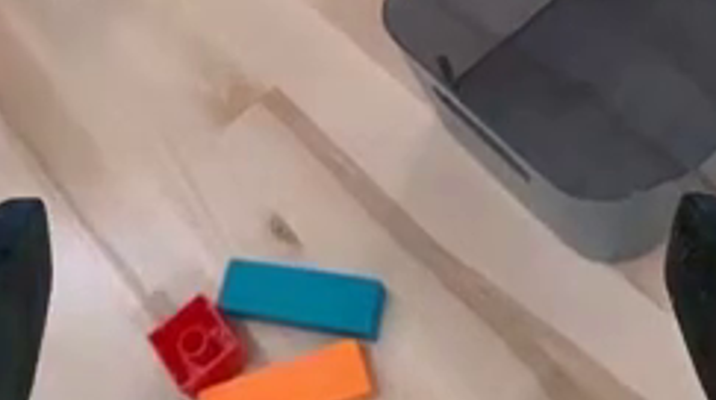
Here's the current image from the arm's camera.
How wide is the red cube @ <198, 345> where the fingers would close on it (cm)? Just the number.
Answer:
3.2
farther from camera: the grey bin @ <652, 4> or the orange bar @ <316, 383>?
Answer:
grey bin
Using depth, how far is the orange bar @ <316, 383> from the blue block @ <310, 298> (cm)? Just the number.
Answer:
3.8
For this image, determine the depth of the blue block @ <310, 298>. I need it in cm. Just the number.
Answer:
41.9
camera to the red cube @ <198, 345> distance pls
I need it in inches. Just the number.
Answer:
16.5
